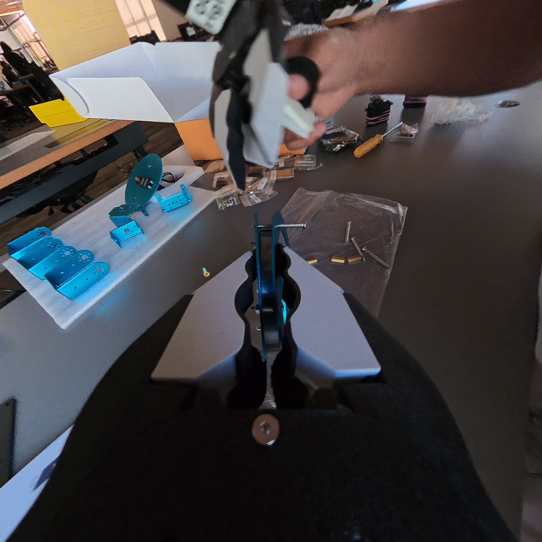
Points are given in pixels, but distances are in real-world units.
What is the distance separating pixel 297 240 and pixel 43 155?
1.147 m

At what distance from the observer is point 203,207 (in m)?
0.413

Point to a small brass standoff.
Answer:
[206, 272]

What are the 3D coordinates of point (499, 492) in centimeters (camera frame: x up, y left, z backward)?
(-13.5, -14.0, -13.9)

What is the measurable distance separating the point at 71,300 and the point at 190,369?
0.361m

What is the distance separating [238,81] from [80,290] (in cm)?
33.3

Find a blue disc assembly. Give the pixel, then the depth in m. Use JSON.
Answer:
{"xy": [265, 293], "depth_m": 0.129}

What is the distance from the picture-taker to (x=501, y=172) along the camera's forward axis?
0.319m

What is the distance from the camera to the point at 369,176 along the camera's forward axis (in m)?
0.375

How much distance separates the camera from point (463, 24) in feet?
0.731

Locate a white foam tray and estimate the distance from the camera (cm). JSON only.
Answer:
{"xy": [73, 308], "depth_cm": 30.7}

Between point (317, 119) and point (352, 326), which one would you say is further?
point (317, 119)

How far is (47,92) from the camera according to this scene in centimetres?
433.0

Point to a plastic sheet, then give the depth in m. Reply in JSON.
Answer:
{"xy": [366, 211], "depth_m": 0.322}

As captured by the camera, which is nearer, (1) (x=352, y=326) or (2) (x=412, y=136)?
(1) (x=352, y=326)

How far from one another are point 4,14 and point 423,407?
8.585m

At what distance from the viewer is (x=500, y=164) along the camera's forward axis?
33.0cm

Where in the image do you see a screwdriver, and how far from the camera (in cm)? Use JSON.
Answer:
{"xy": [369, 143], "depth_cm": 41.6}

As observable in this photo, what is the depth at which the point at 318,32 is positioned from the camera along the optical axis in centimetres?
20.7

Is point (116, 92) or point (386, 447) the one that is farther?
point (116, 92)

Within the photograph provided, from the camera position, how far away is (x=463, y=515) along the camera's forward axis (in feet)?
0.128

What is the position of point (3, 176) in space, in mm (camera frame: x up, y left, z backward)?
(336, 946, -805)

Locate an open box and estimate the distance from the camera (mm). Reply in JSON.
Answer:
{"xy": [131, 87], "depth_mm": 471}
